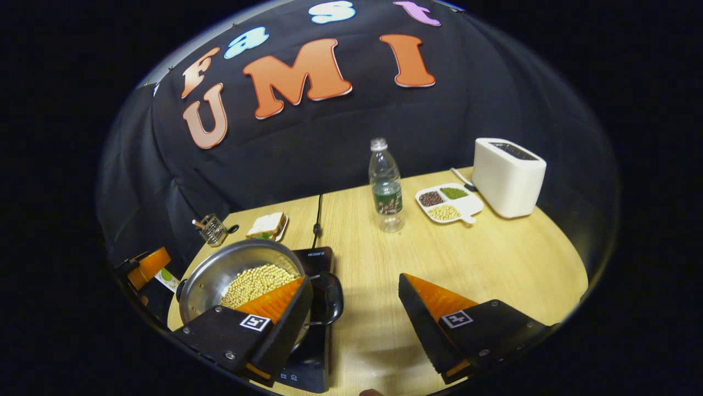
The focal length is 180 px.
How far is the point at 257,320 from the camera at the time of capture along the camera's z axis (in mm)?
61

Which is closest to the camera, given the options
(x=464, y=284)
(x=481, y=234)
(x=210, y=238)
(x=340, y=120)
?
(x=464, y=284)

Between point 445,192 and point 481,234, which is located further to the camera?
point 445,192

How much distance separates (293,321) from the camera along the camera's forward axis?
0.082 meters

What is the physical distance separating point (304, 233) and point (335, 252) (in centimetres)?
11.7

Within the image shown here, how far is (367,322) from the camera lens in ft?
0.681

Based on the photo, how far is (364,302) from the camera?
0.795 ft

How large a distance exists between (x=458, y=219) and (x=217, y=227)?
26.79 inches

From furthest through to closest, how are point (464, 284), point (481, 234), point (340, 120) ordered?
point (340, 120)
point (481, 234)
point (464, 284)

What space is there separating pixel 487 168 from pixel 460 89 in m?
0.409

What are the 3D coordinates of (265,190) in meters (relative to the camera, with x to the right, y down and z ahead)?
(-0.347, -0.056, 0.644)

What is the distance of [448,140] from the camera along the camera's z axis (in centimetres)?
56.7

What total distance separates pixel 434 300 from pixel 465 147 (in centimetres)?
72.1

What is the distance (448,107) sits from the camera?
1.599 feet

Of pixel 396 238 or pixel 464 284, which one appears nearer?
pixel 464 284

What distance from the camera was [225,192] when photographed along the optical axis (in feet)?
2.062

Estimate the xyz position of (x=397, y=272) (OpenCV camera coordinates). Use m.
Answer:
(0.081, 0.142, 0.284)

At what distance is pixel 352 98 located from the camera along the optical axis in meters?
0.478

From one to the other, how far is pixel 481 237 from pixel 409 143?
443 mm

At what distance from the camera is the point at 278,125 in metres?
0.499

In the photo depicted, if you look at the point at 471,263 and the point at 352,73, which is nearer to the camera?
the point at 471,263

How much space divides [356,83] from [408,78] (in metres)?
0.182

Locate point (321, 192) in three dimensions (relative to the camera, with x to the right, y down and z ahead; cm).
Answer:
(-12.2, -4.3, 68.1)
